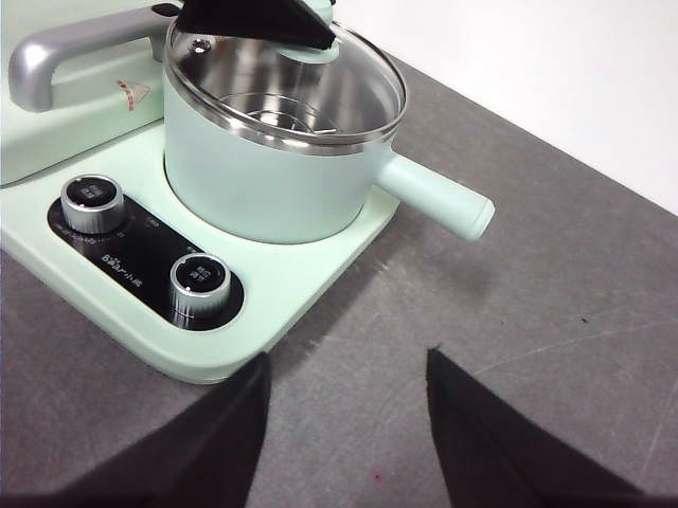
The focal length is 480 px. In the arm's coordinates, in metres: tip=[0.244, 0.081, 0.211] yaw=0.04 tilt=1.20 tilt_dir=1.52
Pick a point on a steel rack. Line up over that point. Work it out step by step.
Steel rack: at (277, 111)
Going straight down, the gripper lands: below the image
Offset right in the image ~ -0.038 m
Offset up in the image ~ 0.271 m
Image right, in the arm's axes = (cos(yaw), sin(yaw)) = (cos(0.04), sin(0.04)) = (0.999, 0.040)
Image up, in the arm's axes = (-sin(yaw), cos(yaw)) = (-0.040, 0.999)
Move = offset right * image right + offset up * image up = -0.038 * (0.999, 0.040) + 0.271 * (-0.040, 0.999) = (-0.049, 0.269) m
New position = tip + move = (0.244, 0.081) + (-0.049, 0.269) = (0.195, 0.350) m
Distance to move = sqrt((-0.049)**2 + 0.269**2) = 0.273 m
Already lined up (within 0.02 m)? 0.273 >= 0.02, so no
